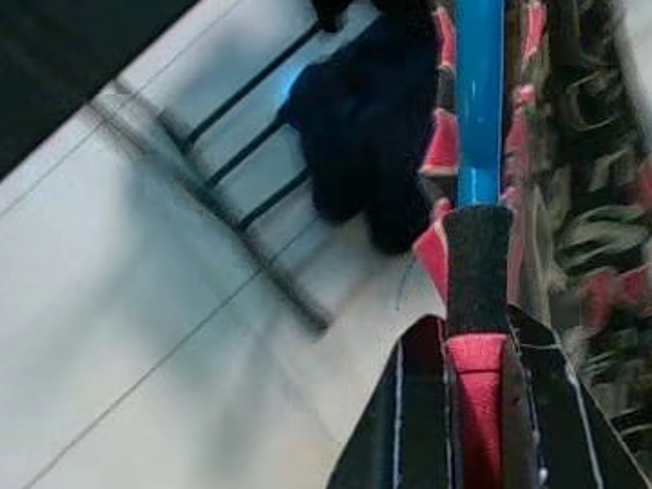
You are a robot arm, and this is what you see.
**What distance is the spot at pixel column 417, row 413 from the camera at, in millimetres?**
81 mm

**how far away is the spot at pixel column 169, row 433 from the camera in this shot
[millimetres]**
1056 mm

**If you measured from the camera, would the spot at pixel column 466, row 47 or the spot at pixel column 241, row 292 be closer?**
the spot at pixel column 466, row 47

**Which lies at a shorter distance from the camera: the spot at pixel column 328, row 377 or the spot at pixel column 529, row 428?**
the spot at pixel column 529, row 428

